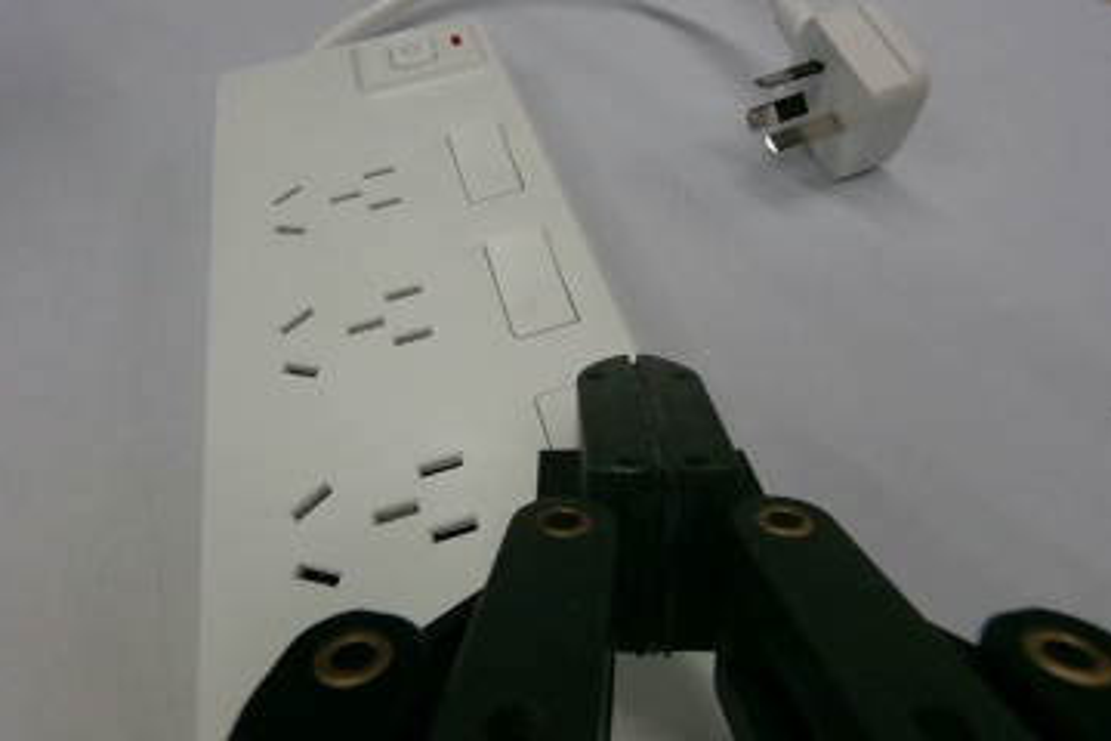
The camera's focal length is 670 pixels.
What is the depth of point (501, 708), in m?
0.05
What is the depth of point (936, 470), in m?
0.14
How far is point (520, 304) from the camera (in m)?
0.14
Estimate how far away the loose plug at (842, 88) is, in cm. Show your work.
Physical span: about 3.9 cm
Endpoints: (768, 74), (922, 104)
Span in pixels = sqrt((922 - 768)^2 + (104 - 74)^2) = 157 px
Depth = focal length * physical span / span in pixels = 670 * 3.9 / 157 = 16.6 cm
